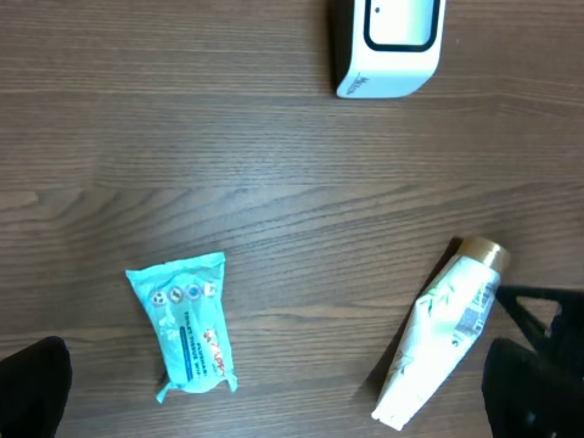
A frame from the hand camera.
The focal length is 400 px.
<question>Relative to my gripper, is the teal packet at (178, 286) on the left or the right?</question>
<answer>Left.</answer>
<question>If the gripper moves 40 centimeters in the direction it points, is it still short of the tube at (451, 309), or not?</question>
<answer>No.</answer>
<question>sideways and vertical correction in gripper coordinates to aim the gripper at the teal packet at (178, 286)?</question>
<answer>Left 8.2 centimeters, down 13.4 centimeters.</answer>
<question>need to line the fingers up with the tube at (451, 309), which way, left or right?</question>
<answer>Right.</answer>
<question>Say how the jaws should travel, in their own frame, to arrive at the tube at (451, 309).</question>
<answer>Right 17.9 centimeters, down 17.9 centimeters, forward 24.0 centimeters.</answer>
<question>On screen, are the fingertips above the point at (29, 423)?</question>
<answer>Yes.</answer>
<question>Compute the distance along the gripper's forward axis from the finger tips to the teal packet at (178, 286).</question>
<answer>21.7 centimeters.</answer>
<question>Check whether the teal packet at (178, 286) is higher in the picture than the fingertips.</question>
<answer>Yes.</answer>
